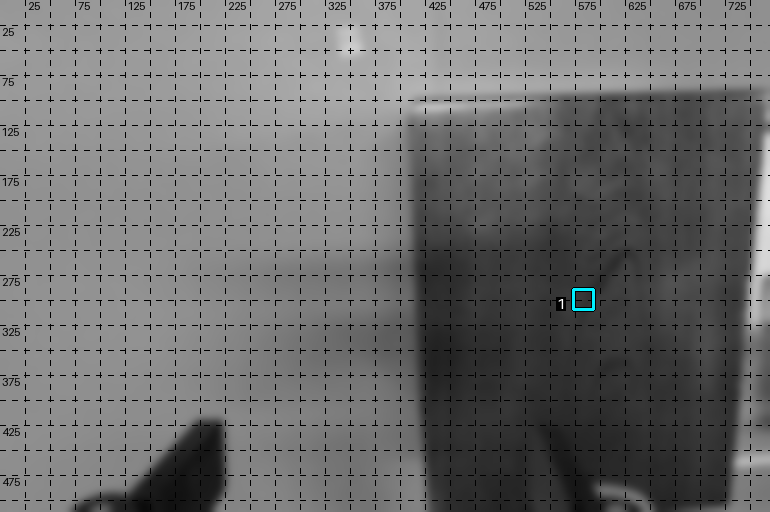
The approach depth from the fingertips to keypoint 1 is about 232 millimeters.
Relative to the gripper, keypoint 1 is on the right.
